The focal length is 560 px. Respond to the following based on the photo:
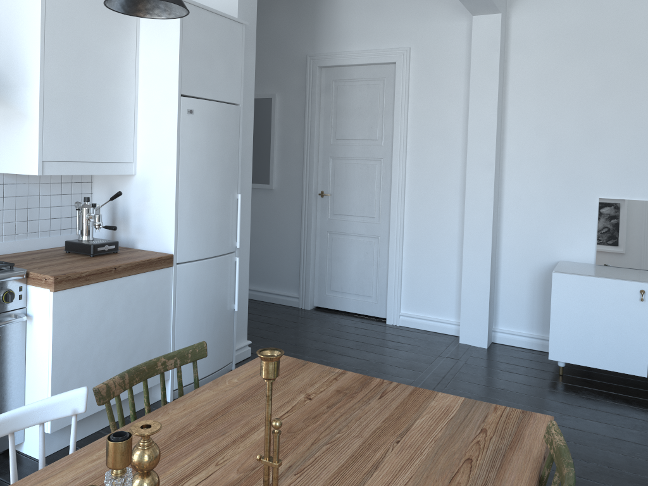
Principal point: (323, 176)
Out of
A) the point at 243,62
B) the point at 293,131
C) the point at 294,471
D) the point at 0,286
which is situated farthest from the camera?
the point at 293,131

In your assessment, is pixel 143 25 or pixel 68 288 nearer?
pixel 68 288

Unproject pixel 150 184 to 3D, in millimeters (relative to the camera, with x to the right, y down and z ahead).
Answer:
(-1036, 47, 3336)

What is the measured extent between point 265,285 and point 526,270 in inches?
100

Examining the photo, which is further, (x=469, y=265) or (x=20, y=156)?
(x=469, y=265)

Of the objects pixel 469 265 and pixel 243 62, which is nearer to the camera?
pixel 243 62

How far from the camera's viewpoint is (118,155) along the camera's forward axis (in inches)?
129

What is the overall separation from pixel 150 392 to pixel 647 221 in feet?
11.8

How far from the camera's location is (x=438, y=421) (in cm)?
161

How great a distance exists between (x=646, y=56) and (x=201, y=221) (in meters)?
3.38

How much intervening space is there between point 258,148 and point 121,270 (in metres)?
2.89

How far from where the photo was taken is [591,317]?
3756mm

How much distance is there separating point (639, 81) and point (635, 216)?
99 cm

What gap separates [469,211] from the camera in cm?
449

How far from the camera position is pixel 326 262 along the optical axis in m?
5.40

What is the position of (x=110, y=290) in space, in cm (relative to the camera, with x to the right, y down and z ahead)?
(-110, 59, 286)

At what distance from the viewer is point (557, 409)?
336cm

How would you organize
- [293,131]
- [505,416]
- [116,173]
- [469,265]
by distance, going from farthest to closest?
[293,131], [469,265], [116,173], [505,416]

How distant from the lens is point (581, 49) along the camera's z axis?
428 centimetres

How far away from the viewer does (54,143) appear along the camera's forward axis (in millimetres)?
2893

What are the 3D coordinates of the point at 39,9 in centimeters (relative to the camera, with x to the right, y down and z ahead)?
(-143, -84, 280)

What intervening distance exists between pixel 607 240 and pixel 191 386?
3139 millimetres

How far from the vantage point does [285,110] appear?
5542 millimetres
